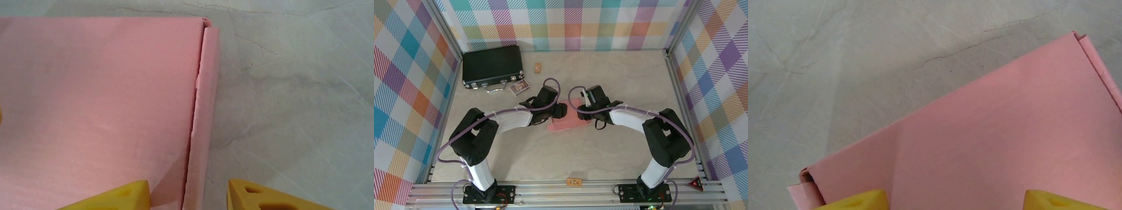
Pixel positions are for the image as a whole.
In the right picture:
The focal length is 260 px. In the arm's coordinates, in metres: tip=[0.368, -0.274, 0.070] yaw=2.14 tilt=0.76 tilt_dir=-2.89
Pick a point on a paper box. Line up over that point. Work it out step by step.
Paper box: pixel (1009, 146)
Where the gripper would land: (948, 202)
Error right in the image ~ 0.028 m
Error up in the image ~ 0.023 m
Image right, in the arm's axes = (cos(yaw), sin(yaw)) = (cos(2.14), sin(2.14)) = (-0.539, 0.842)
Image up, in the arm's axes = (-sin(yaw), cos(yaw)) = (-0.842, -0.539)
Move = error right * image right + error up * image up = 0.028 * (-0.539, 0.842) + 0.023 * (-0.842, -0.539) = (-0.034, 0.011) m
Target = tip + move = (0.368, -0.274) + (-0.034, 0.011) = (0.334, -0.263) m
Distance to move = sqrt((-0.034)**2 + 0.011**2) = 0.036 m
Already lined up (within 0.02 m)? 0.036 >= 0.02, so no
